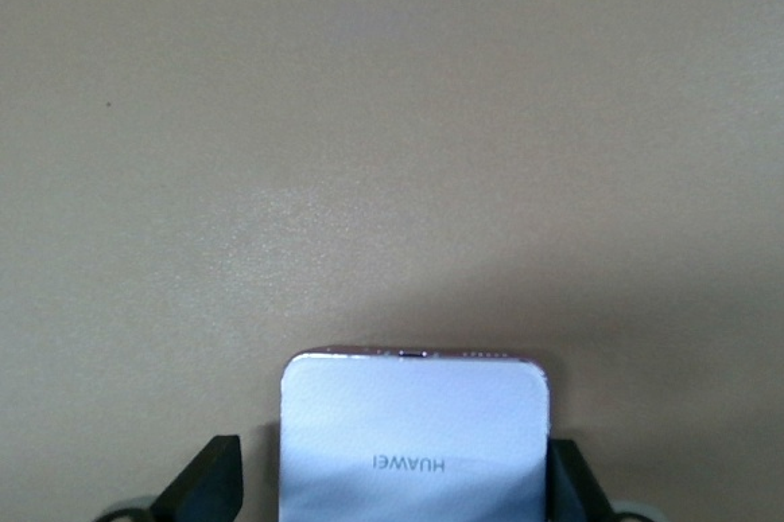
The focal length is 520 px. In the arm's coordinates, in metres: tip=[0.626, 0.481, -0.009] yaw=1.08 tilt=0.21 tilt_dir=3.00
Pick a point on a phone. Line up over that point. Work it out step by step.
Phone: at (414, 471)
Spot straight below the gripper: (400, 452)
Gap right in the image ≈ 0.007 m
Gap up in the image ≈ 0.002 m
Image right, in the arm's axes = (cos(yaw), sin(yaw)) = (cos(1.08), sin(1.08)) = (0.471, 0.882)
Image up, in the arm's axes = (-sin(yaw), cos(yaw)) = (-0.882, 0.471)
Move = gap right × image right + gap up × image up = 0.007 × (0.471, 0.882) + 0.002 × (-0.882, 0.471) = (0.002, 0.007) m
Goal = tip + move = (0.626, 0.481) + (0.002, 0.007) = (0.628, 0.488) m
Length of the move = √(0.002² + 0.007²) = 0.007 m
Lined up before the move (within 0.02 m)? 0.007 < 0.02, so yes
